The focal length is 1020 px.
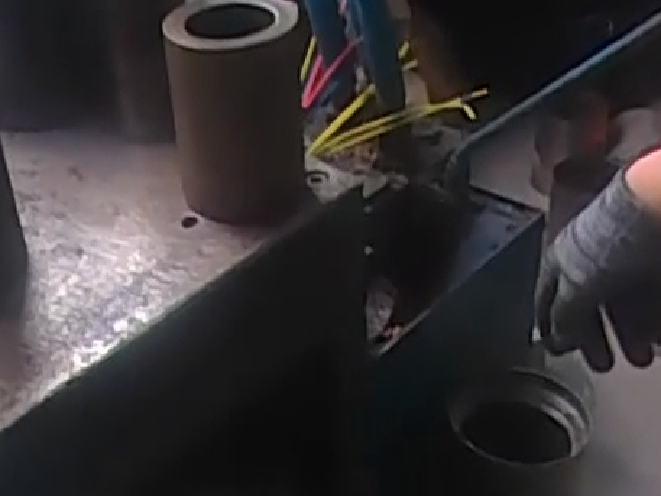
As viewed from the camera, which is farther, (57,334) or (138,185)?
(138,185)

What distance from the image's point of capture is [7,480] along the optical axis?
1.904 ft

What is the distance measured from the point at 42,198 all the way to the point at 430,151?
14.11 inches

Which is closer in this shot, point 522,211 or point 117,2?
point 117,2

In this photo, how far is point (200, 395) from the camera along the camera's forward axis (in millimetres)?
719

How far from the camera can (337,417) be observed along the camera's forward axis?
856 mm

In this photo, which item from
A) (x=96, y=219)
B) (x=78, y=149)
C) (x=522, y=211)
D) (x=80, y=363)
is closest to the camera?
(x=80, y=363)

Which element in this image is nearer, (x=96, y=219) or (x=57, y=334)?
(x=57, y=334)

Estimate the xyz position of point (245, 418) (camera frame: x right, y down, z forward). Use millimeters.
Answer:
(-66, 131, 785)

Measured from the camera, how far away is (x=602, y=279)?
71.3 centimetres

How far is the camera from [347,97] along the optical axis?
35.38 inches

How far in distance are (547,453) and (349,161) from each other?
0.301 m

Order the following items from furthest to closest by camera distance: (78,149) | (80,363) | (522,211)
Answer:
(522,211) → (78,149) → (80,363)

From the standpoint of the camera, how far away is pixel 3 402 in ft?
1.848

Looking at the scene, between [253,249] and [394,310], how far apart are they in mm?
248

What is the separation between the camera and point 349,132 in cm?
89.6

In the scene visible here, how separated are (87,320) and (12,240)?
83 millimetres

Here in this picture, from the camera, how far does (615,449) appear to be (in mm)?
1061

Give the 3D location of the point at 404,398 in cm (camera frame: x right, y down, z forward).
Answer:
(6.1, 12.7, 88.3)

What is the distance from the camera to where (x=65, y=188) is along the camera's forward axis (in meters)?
0.744

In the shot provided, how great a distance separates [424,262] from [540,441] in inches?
7.20

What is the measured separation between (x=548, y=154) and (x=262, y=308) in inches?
32.57

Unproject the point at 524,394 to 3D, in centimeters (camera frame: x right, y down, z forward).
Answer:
(17.2, 13.1, 95.4)
